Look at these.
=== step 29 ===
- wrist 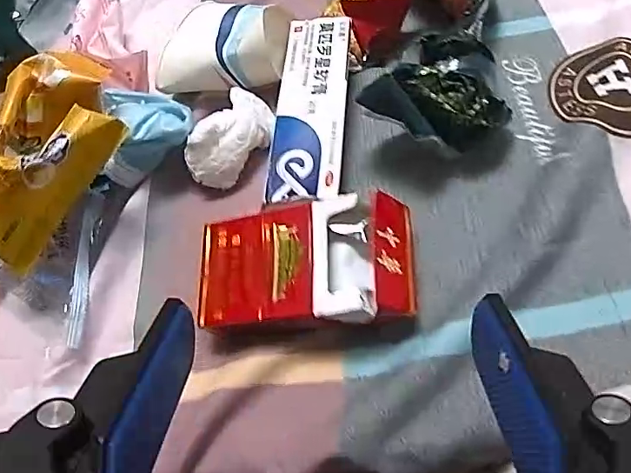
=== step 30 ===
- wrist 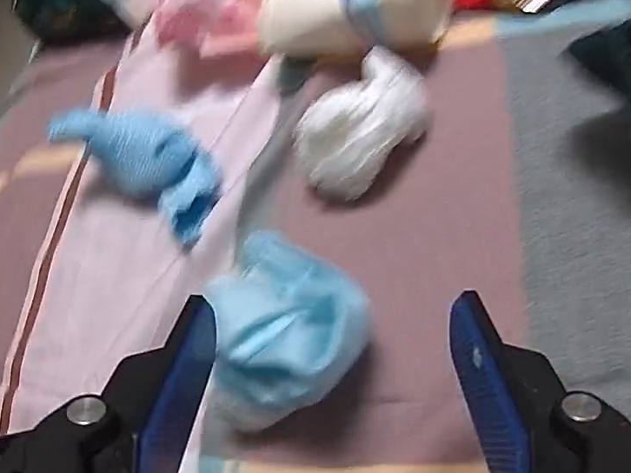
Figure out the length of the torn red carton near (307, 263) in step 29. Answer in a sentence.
The actual length of the torn red carton near (307, 263) in step 29 is close to 10.2 cm.
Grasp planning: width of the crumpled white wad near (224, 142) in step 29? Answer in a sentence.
The span of the crumpled white wad near (224, 142) in step 29 from edge to edge is 3.6 cm.
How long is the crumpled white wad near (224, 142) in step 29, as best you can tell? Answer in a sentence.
The longest side of the crumpled white wad near (224, 142) in step 29 is approximately 6.3 cm.
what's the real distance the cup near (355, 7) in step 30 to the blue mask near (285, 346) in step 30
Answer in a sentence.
Measured point to point, the cup near (355, 7) in step 30 and the blue mask near (285, 346) in step 30 are 15.8 cm apart.
